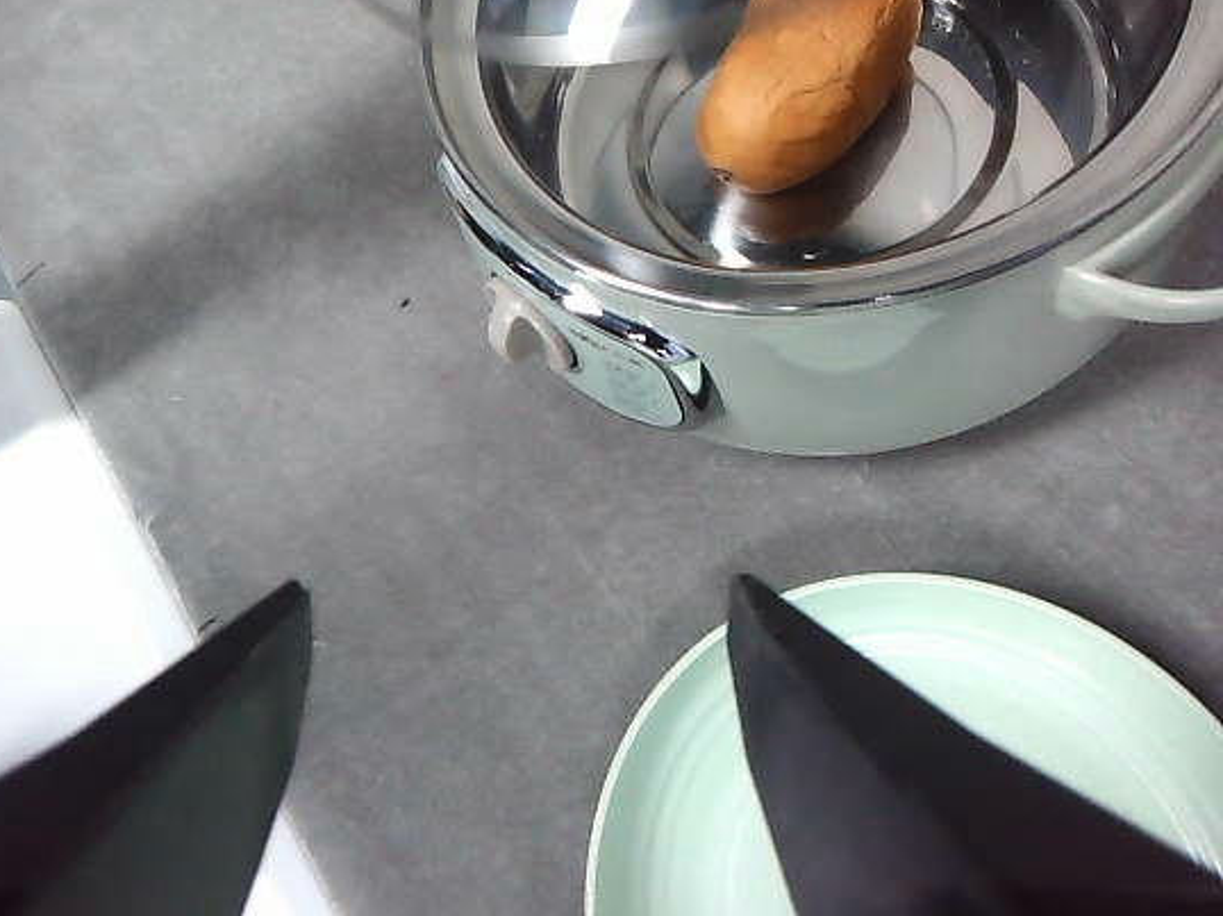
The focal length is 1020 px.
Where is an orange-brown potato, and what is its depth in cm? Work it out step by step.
Pixel: (817, 62)
Endpoints: (742, 29), (888, 100)
Span in the image = √((888 - 742)² + (100 - 29)²) = 162 px
Real span ≈ 5.4 cm
Depth = focal length × real span / span in the image = 1020 × 5.4 / 162 = 34.0 cm
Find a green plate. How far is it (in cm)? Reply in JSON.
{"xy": [1019, 667], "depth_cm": 32.4}
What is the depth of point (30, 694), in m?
0.435
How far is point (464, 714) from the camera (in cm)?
37.9
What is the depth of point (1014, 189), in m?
0.351
